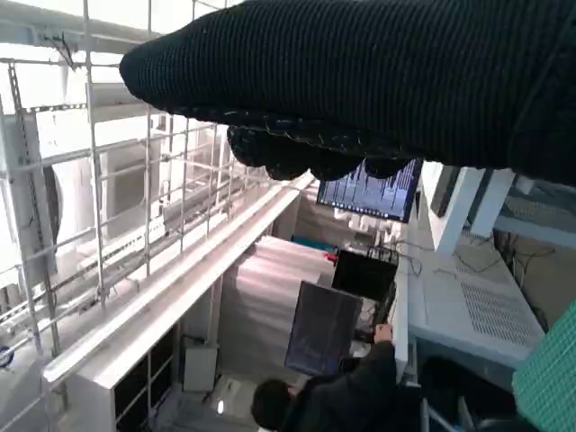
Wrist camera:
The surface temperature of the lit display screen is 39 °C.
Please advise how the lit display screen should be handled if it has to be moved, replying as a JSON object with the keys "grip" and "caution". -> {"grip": "Hold the frame at both sides", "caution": "Disconnect any cables first and avoid pressing on the screen"}
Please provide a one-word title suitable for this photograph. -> Workspace
Give me the range from the camera to point [259, 31]. -> about 65 millimeters
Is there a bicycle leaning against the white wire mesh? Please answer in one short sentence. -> No, there is no bicycle against the mesh.
Tell me which of point [290, 21] and point [396, 405] is more distant from the lens. -> point [396, 405]
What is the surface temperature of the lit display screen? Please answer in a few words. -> 39 °C
What's the camera depth reading for the glove at [378, 81]? -> about 59 millimeters
